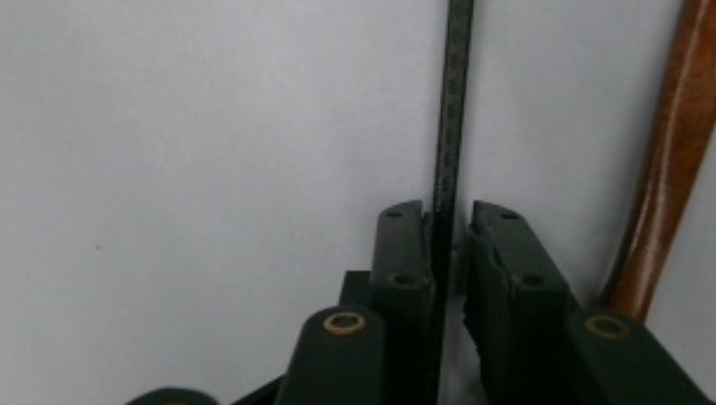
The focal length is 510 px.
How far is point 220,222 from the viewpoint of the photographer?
110 millimetres

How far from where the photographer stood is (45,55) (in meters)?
0.109

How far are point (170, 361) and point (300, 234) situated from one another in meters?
0.040

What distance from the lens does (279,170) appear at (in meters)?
0.109

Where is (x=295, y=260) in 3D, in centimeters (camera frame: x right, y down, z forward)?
(-1.3, 1.2, 11.0)

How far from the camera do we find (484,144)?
105mm

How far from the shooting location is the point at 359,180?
10.8cm

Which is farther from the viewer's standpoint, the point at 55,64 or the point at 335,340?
the point at 55,64

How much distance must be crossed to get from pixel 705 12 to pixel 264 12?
87 mm

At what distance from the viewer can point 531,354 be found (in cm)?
6.9

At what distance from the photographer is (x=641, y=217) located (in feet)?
0.312

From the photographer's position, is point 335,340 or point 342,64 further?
point 342,64

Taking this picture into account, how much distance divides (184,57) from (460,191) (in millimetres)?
63

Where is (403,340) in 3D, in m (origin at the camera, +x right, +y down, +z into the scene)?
(0.007, 0.019, 0.071)

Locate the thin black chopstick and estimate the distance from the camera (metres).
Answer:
(458, 64), 0.103 metres

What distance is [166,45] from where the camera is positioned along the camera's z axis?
0.353ft

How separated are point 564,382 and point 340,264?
54 millimetres

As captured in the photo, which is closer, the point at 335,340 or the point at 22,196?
the point at 335,340

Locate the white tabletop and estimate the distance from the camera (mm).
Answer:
(130, 100), 109 mm

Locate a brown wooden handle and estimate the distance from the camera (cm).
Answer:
[698, 88], 9.4 cm
